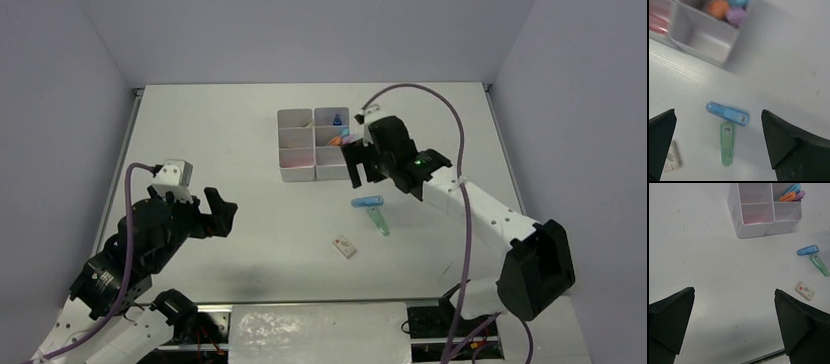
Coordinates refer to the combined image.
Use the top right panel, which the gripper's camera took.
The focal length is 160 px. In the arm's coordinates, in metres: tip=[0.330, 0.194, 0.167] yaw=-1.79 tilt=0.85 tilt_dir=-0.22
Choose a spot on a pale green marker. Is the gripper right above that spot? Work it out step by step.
Pale green marker: pixel (727, 142)
Spot straight below the gripper: (722, 101)
Gap right in the picture ≈ 0.009 m
Gap up in the picture ≈ -0.078 m
Picture right, in the arm's axes = (cos(yaw), sin(yaw)) = (cos(-1.79), sin(-1.79)) = (-0.217, -0.976)
Picture up, in the arm's axes = (-sin(yaw), cos(yaw)) = (0.976, -0.217)
Move = gap right × picture right + gap up × picture up = 0.009 × (-0.217, -0.976) + (-0.078) × (0.976, -0.217) = (-0.078, 0.008) m
Goal = tip + move = (0.330, 0.194) + (-0.078, 0.008) = (0.252, 0.202) m
Length of the move = √((-0.078)² + 0.008²) = 0.078 m
Lined up (within 0.02 m)? 0.078 ≥ 0.02, so no
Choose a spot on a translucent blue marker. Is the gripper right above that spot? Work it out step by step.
Translucent blue marker: pixel (727, 113)
Spot straight below the gripper: (722, 101)
Gap right in the picture ≈ 0.010 m
Gap up in the picture ≈ -0.021 m
Picture right, in the arm's axes = (cos(yaw), sin(yaw)) = (cos(-1.79), sin(-1.79)) = (-0.217, -0.976)
Picture up, in the arm's axes = (-sin(yaw), cos(yaw)) = (0.976, -0.217)
Move = gap right × picture right + gap up × picture up = 0.010 × (-0.217, -0.976) + (-0.021) × (0.976, -0.217) = (-0.023, -0.005) m
Goal = tip + move = (0.330, 0.194) + (-0.023, -0.005) = (0.307, 0.189) m
Length of the move = √((-0.023)² + (-0.005)²) = 0.024 m
Lined up (within 0.02 m)? 0.024 ≥ 0.02, so no
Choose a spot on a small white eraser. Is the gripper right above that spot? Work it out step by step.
Small white eraser: pixel (672, 157)
Spot straight below the gripper: (722, 101)
Gap right in the picture ≈ -0.094 m
Gap up in the picture ≈ -0.105 m
Picture right, in the arm's axes = (cos(yaw), sin(yaw)) = (cos(-1.79), sin(-1.79)) = (-0.217, -0.976)
Picture up, in the arm's axes = (-sin(yaw), cos(yaw)) = (0.976, -0.217)
Move = gap right × picture right + gap up × picture up = -0.094 × (-0.217, -0.976) + (-0.105) × (0.976, -0.217) = (-0.082, 0.115) m
Goal = tip + move = (0.330, 0.194) + (-0.082, 0.115) = (0.248, 0.309) m
Length of the move = √((-0.082)² + 0.115²) = 0.141 m
Lined up (within 0.02 m)? 0.141 ≥ 0.02, so no
